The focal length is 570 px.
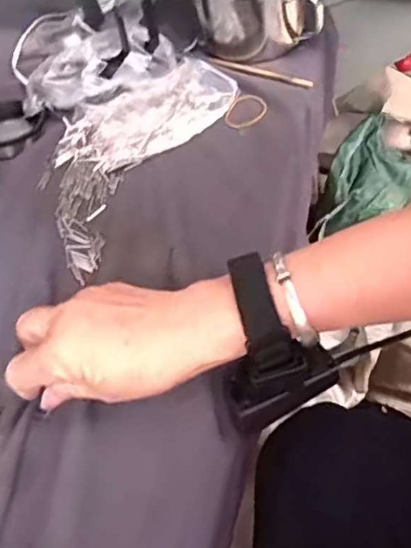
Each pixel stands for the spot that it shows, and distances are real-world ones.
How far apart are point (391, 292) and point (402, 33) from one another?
0.572 metres

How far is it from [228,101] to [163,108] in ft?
0.219

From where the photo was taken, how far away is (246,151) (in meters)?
0.543

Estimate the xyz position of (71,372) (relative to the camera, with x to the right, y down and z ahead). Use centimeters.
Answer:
(-7.2, 5.0, 36.6)

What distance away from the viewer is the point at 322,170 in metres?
0.955

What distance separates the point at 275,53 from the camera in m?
0.619

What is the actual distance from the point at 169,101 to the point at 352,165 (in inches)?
16.12

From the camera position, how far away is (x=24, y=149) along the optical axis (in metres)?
0.585

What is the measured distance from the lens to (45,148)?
0.582 meters

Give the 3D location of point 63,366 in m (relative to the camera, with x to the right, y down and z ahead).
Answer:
(-0.076, 0.047, 0.365)

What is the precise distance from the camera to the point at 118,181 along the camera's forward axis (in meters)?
0.537

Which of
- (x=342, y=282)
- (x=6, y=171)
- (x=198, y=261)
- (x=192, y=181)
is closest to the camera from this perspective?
(x=342, y=282)

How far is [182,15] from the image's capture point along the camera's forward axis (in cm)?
68.7

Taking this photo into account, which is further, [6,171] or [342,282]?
[6,171]

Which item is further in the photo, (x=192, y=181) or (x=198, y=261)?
(x=192, y=181)

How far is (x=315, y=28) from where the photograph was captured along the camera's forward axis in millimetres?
588

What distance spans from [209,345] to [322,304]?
70 millimetres

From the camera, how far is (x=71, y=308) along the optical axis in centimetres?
37.3

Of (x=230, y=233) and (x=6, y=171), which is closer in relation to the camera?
(x=230, y=233)

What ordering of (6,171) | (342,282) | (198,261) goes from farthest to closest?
(6,171) → (198,261) → (342,282)

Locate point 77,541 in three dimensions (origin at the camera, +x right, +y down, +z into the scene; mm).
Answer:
(-62, 136, 367)

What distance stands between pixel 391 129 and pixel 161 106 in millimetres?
784

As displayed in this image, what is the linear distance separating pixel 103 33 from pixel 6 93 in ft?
0.393
